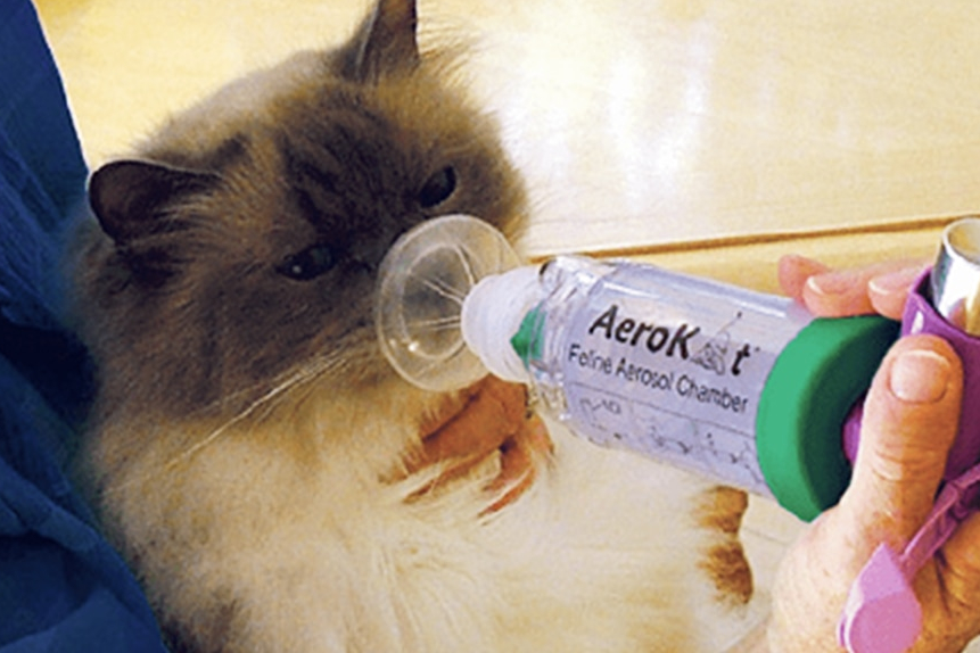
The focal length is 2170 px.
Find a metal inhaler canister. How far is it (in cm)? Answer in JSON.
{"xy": [970, 329], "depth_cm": 48.6}
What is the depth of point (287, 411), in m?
0.688
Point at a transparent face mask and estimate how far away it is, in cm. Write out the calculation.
Location: (436, 297)
Edges: (412, 383), (459, 215)
Size in pixels = √((459 − 412)² + (383 − 215)²) = 174 px
Physical size ≈ 5.4 cm
Distance from the camera = focal length × physical size ÷ size in pixels = 2170 × 5.4 ÷ 174 = 67.3 cm
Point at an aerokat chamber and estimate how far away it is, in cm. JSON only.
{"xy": [680, 352], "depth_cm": 55.2}
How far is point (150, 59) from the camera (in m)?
0.758
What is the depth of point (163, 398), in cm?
67.4
